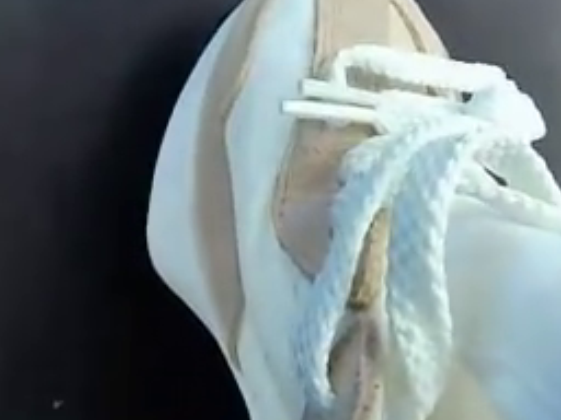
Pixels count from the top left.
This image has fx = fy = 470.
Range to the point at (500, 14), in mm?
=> Estimated at 282 mm.
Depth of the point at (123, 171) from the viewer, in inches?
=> Roughly 6.7 in.
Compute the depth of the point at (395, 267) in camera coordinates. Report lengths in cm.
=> About 8.3 cm from the camera.
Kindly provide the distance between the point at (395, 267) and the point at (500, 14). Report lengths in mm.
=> roughly 284 mm
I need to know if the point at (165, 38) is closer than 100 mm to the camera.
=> Nope
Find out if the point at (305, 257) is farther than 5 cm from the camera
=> Yep
